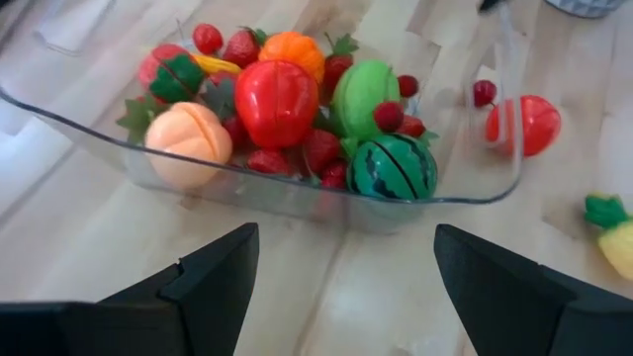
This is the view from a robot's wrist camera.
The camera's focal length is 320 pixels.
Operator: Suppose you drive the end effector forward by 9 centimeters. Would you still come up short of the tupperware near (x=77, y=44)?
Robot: yep
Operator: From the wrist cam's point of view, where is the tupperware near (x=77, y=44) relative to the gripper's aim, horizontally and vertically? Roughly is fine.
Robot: 22 centimeters left and 7 centimeters up
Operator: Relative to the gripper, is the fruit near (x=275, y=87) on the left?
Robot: yep
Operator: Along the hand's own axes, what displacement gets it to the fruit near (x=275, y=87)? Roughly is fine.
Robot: 4 centimeters left, 4 centimeters up and 12 centimeters forward
